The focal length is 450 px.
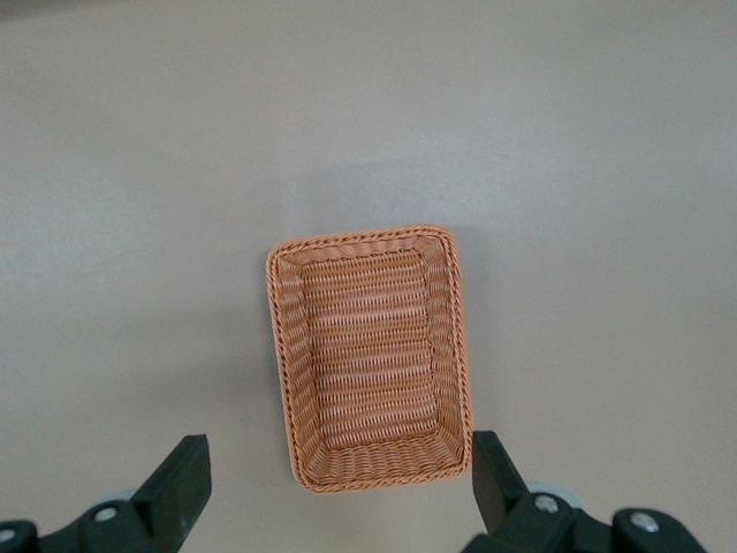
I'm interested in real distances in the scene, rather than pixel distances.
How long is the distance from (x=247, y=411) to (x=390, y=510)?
0.846 ft

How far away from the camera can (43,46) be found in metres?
0.591

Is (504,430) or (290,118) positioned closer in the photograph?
(290,118)

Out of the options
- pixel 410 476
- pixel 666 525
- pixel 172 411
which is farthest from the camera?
pixel 172 411

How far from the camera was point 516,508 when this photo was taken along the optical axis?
10.7 centimetres

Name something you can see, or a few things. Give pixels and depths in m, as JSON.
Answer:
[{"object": "basket", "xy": [369, 358], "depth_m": 0.636}]

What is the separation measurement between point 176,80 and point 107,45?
10.1cm

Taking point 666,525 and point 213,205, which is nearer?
point 666,525

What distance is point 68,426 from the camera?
63.9 centimetres

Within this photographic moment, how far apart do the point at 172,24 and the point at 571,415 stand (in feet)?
2.554

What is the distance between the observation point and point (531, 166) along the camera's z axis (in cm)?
61.4

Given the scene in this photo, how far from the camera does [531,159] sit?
613 millimetres

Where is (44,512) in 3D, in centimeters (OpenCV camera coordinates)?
(-47.8, 34.2, 64.7)

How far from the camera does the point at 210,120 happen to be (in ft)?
1.976

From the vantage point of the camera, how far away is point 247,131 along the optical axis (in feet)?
1.983

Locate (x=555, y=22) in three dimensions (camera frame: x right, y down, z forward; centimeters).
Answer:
(24.9, -34.6, 59.6)

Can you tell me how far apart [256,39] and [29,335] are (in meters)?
0.522

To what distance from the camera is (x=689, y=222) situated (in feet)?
2.043
